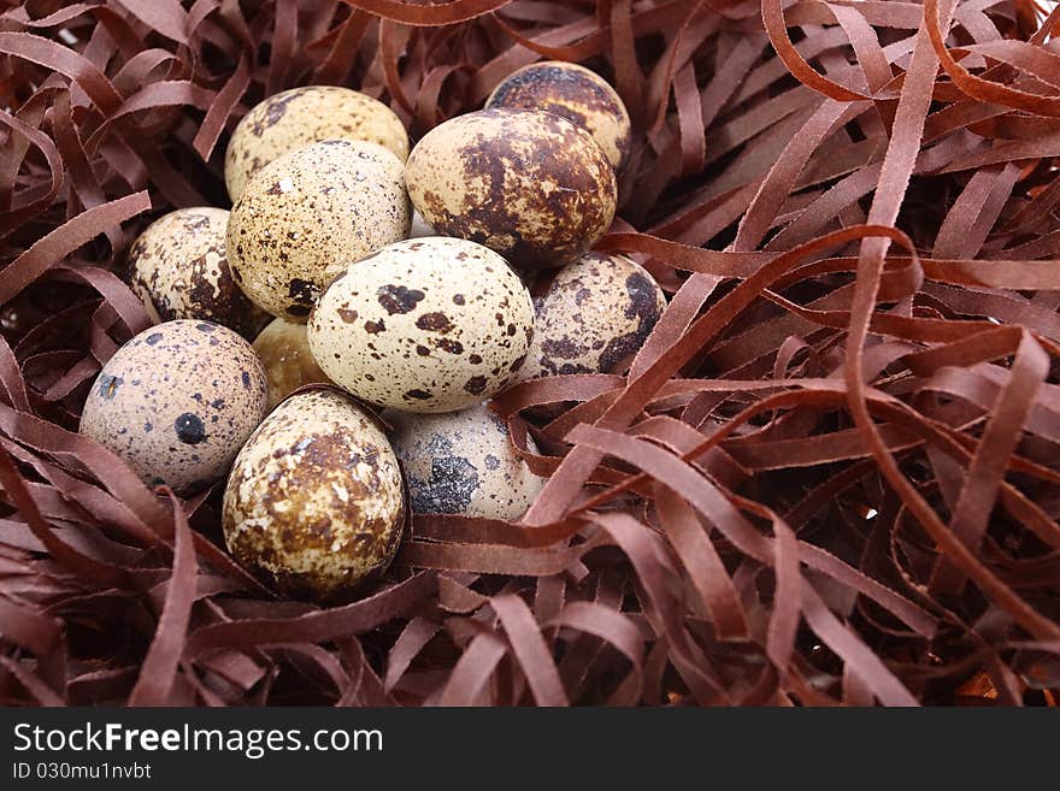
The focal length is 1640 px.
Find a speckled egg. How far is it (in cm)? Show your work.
Position in the image: (424, 325)
Endpoints: (308, 337), (533, 313)
Apparent span = sqrt((533 - 308)**2 + (337 - 313)**2) = 226 px
Physical span ~ 3.2 cm
Depth = focal length * physical span / apparent span = 1640 * 3.2 / 226 = 23.2 cm
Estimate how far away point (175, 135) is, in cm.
29.2
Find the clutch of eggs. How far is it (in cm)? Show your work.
Position in the image: (375, 318)
Endpoints: (148, 482), (625, 111)
Apparent span = sqrt((625 - 148)**2 + (482 - 111)**2) = 604 px
Physical span ~ 8.9 cm
Depth = focal length * physical span / apparent span = 1640 * 8.9 / 604 = 24.2 cm
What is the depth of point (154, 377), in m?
0.237
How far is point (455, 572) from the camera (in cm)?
23.0
